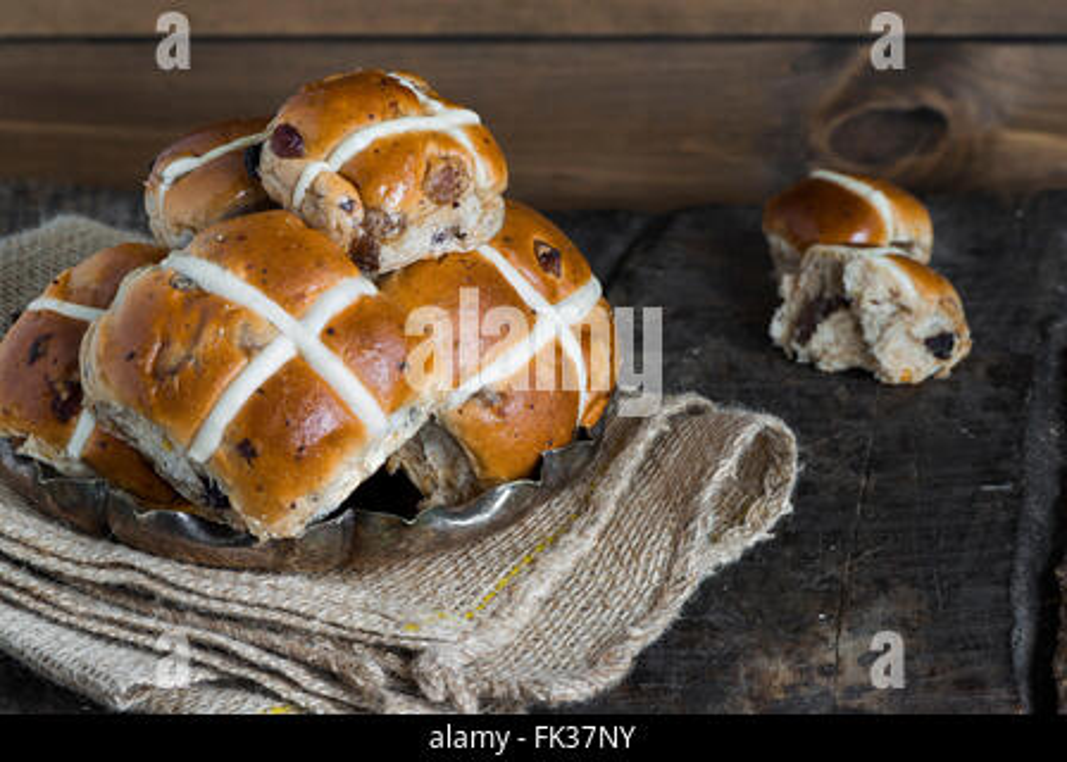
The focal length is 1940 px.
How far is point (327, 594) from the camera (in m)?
0.542
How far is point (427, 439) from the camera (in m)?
0.562
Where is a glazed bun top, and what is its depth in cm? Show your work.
Location: (849, 215)
Opposite edges: (765, 208), (930, 222)
Size in pixels = √((930 − 765)² + (222 − 208)²) = 166 px
True size ≈ 6.3 cm
Distance = focal length × true size / size in pixels = 1940 × 6.3 / 166 = 73.6 cm
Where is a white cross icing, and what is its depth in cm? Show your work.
Location: (279, 346)
Opposite edges: (160, 265), (387, 417)
Size in pixels = √((387 − 160)² + (417 − 265)²) = 273 px
True size ≈ 7.4 cm
Distance = focal length × true size / size in pixels = 1940 × 7.4 / 273 = 52.6 cm
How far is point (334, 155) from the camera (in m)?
0.550
